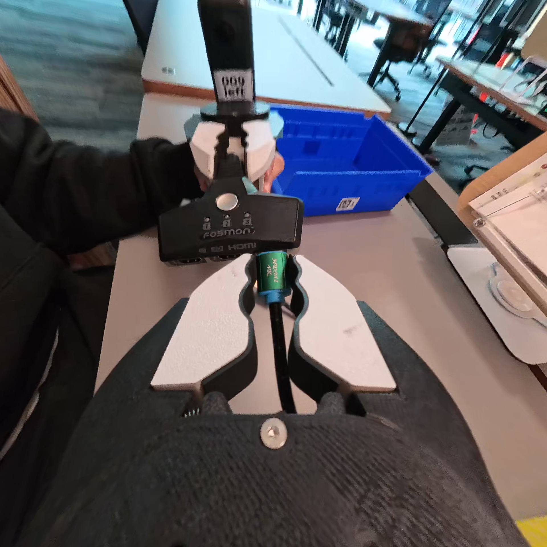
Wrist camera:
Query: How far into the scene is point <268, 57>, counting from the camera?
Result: Maybe 0.844 meters.
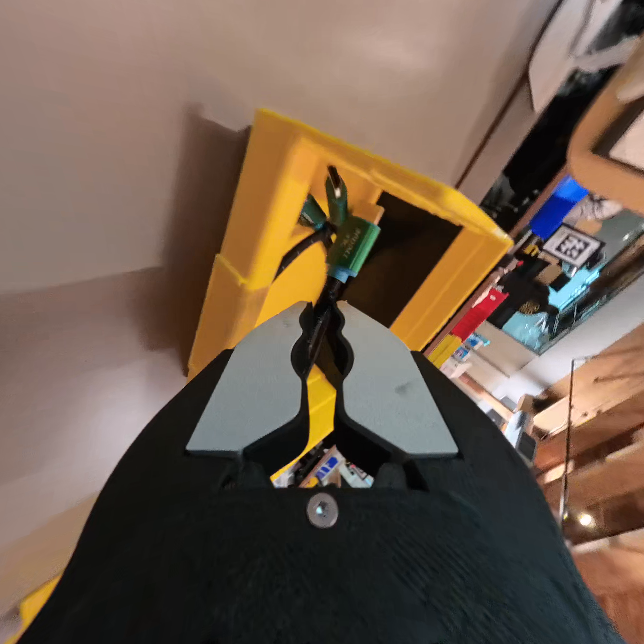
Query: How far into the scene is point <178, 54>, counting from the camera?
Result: Maybe 0.096 meters.
